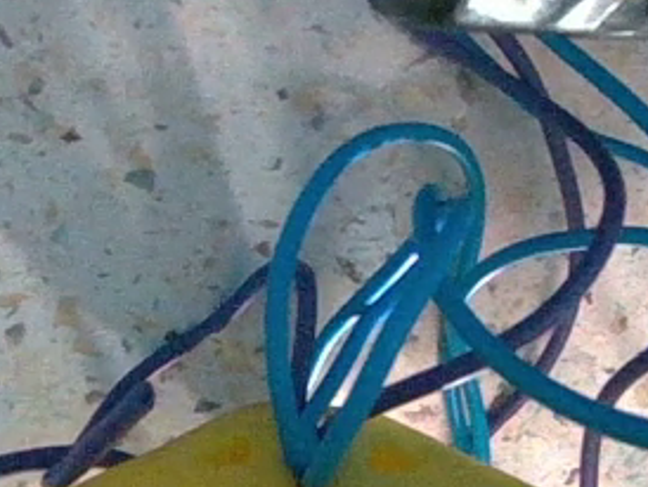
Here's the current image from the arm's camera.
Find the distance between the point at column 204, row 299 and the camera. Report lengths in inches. 3.8 in
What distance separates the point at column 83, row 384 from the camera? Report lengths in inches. 3.8 in
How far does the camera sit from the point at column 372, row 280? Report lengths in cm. 10.0 cm
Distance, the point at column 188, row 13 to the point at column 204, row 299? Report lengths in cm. 3.0 cm
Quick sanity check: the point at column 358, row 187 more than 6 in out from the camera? no
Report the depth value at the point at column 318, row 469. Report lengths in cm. 7.8 cm
